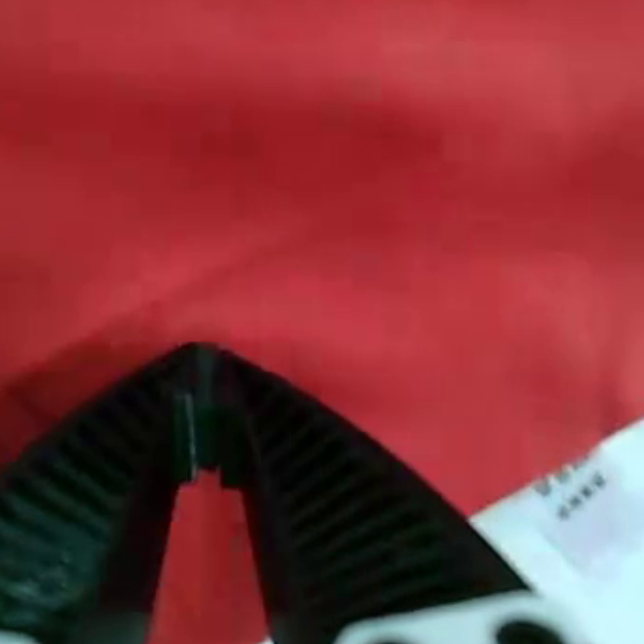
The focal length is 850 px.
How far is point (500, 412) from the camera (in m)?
0.135
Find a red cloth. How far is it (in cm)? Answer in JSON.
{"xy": [0, 134], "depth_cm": 12.3}
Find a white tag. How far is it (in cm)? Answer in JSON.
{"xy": [584, 506], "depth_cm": 14.4}
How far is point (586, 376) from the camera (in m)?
0.134
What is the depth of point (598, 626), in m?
0.156
